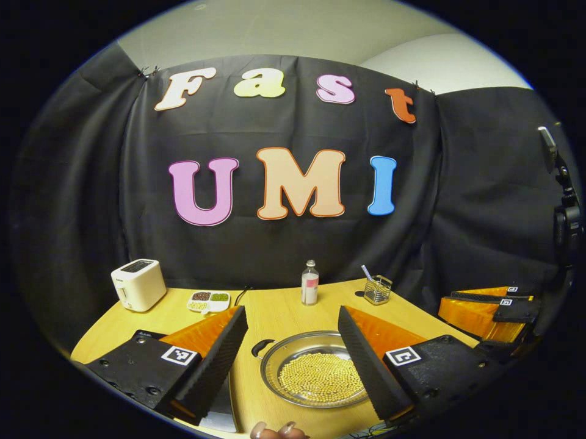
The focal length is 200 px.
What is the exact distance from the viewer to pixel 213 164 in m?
0.690

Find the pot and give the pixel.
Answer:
(315, 376)

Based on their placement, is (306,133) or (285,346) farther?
(306,133)

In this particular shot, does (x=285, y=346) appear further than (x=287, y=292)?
No

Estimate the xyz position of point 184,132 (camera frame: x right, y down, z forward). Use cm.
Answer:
(-46.7, -43.0, 67.3)

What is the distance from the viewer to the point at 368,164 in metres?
0.745

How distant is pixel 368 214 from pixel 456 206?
1.390 ft

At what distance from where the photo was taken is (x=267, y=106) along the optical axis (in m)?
0.675

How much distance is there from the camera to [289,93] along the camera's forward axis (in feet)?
2.204

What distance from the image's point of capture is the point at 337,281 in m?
0.798

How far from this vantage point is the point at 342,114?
71.4cm

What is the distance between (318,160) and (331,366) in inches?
29.54

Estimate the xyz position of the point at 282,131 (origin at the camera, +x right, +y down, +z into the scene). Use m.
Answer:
(-0.042, -0.388, 0.687)

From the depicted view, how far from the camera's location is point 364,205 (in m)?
0.762

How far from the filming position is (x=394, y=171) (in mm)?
767

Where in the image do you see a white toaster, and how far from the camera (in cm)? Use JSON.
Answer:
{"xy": [138, 283], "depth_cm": 46.2}

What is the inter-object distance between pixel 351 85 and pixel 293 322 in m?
1.157

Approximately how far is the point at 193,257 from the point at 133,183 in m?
0.494
